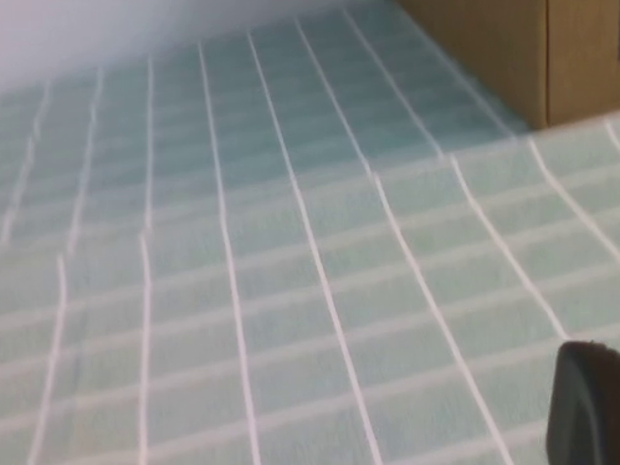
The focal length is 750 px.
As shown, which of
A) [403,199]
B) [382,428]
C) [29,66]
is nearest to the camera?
[382,428]

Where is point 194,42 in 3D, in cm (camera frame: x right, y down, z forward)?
(-10.8, -17.7, 71.0)

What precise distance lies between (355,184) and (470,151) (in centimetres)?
7.5

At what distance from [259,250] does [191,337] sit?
72 millimetres

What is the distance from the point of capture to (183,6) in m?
0.694

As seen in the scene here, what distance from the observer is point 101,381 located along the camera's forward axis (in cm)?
36.1

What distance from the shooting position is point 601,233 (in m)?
0.384

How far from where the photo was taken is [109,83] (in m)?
0.669

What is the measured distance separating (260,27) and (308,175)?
0.289 m

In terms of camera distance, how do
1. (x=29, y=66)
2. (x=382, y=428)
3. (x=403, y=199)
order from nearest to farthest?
(x=382, y=428) → (x=403, y=199) → (x=29, y=66)

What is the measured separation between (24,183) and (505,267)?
0.348m

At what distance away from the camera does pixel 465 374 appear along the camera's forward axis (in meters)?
0.323

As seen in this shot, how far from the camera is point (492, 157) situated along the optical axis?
1.508 ft

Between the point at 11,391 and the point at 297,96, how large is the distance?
0.312 meters

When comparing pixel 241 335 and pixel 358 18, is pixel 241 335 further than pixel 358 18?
No

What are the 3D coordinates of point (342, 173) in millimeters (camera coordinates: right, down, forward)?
(20, -38, 477)

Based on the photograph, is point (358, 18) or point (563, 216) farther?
point (358, 18)

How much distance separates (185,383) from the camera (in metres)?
0.349

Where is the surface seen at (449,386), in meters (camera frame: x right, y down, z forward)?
(0.059, 0.066, 0.320)

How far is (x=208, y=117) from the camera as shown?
0.579m

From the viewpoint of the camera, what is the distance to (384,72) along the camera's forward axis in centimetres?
58.8

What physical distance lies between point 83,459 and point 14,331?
4.33 inches
